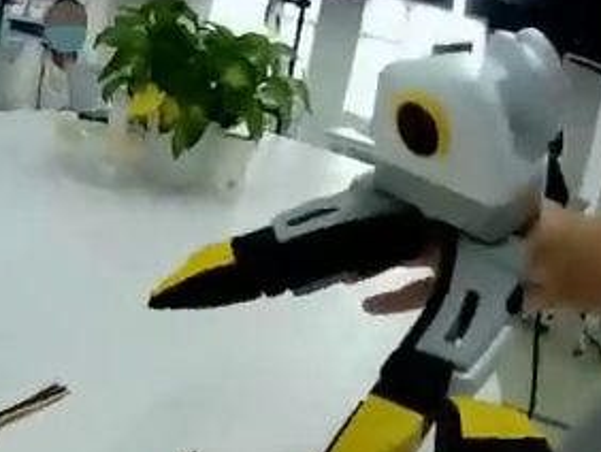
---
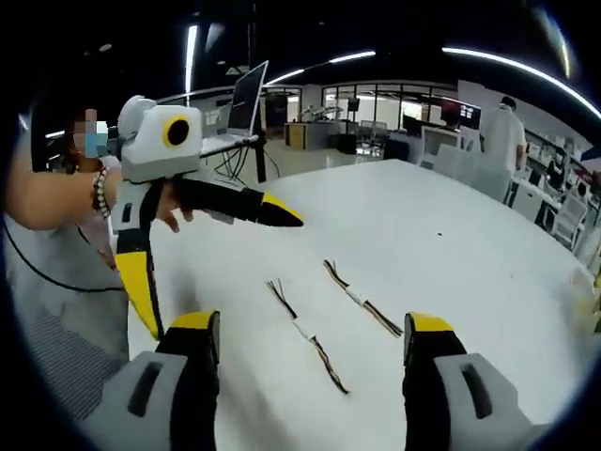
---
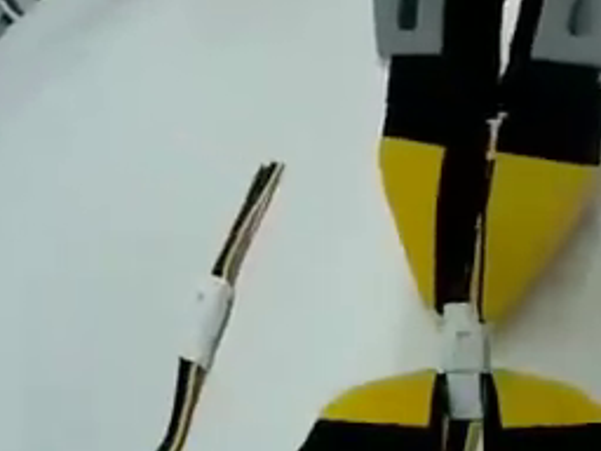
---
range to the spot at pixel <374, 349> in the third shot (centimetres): 15
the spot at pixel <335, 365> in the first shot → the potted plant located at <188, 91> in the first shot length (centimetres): 48
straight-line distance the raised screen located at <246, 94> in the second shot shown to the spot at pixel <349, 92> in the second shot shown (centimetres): 603
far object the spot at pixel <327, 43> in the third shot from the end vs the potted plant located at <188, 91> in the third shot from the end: spot at pixel <327, 43> in the third shot from the end
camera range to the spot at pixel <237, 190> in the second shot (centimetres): 17
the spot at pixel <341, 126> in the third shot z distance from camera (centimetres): 22
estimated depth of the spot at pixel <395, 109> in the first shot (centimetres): 18
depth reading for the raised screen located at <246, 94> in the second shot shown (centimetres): 54
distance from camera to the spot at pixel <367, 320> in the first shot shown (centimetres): 49
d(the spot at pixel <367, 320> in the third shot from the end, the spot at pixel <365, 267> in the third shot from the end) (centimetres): 30
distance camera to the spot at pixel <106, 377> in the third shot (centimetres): 19
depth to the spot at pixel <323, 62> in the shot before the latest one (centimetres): 386
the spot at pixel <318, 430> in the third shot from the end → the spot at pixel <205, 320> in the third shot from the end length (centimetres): 15
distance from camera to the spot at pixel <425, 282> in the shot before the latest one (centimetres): 26
